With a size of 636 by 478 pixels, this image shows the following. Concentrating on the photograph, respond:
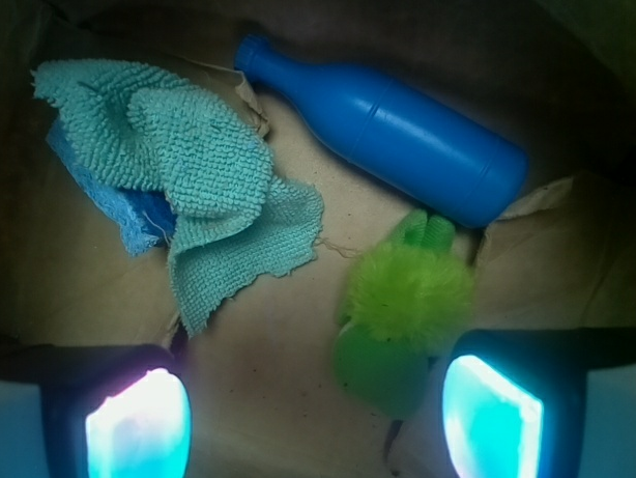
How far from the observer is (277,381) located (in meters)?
0.145

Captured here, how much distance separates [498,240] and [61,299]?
194 millimetres

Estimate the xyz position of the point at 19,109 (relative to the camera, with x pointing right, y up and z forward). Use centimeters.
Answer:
(-12.9, 5.7, 13.1)

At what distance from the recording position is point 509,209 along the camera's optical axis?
11.8cm

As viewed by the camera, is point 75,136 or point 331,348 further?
point 331,348

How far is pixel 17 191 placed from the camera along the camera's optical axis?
0.461 ft

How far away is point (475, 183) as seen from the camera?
11.2cm

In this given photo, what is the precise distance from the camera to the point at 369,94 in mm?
115

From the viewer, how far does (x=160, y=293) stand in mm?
147

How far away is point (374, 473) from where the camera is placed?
14.1cm

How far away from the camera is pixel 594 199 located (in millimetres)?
136

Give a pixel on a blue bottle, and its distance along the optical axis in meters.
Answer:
(397, 132), 0.115 meters

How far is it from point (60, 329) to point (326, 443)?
5.30 inches

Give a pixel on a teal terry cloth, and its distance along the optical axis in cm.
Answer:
[205, 190], 10.6 cm

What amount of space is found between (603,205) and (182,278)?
0.169m

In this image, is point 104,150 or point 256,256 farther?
point 256,256

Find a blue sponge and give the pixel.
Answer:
(118, 204)

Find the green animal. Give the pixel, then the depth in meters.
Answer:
[399, 324], 0.114 meters

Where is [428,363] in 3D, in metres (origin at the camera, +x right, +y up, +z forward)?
(0.039, -0.043, 0.119)

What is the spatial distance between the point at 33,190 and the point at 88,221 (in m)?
0.030
